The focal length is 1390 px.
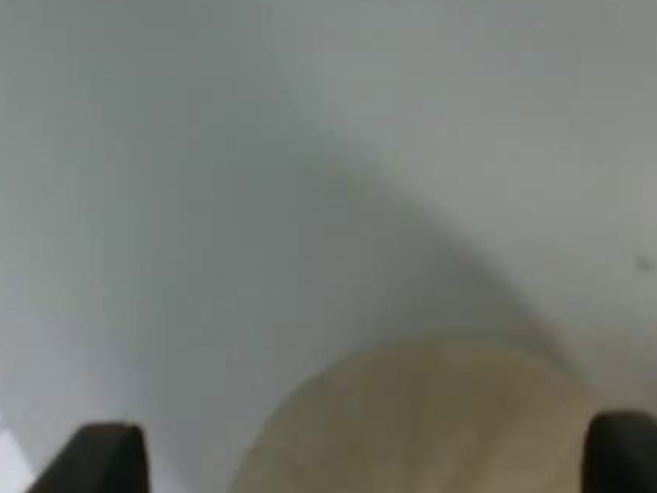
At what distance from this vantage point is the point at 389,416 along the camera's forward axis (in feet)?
0.55

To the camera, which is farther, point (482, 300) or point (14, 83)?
point (14, 83)

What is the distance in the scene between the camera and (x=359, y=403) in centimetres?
17.0

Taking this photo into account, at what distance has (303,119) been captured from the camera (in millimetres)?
202

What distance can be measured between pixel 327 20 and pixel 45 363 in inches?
2.70

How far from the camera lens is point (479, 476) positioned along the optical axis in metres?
0.16

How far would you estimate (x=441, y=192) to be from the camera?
0.20m

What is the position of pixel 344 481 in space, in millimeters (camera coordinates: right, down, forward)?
(2, 27, 164)

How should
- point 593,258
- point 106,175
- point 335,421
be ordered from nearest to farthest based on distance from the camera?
point 335,421 → point 593,258 → point 106,175

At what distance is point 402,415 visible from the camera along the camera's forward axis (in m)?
0.17

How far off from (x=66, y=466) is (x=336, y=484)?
6.1cm

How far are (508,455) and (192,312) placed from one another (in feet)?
0.21

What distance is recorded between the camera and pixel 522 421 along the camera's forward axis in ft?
0.54

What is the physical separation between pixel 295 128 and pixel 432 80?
0.02 meters

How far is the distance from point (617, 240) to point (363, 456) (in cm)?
4.9

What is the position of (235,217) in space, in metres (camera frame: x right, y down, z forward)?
(-0.014, -0.004, 0.206)

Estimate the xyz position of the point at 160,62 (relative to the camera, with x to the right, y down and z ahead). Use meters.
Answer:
(-0.025, -0.028, 0.209)

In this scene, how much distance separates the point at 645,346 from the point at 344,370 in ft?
0.14

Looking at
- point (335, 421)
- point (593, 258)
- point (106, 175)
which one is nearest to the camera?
point (335, 421)

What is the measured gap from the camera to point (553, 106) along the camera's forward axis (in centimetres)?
19.0

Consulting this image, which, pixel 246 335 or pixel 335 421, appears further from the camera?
pixel 246 335

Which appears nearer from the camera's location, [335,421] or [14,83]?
[335,421]

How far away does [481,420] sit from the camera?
0.541ft
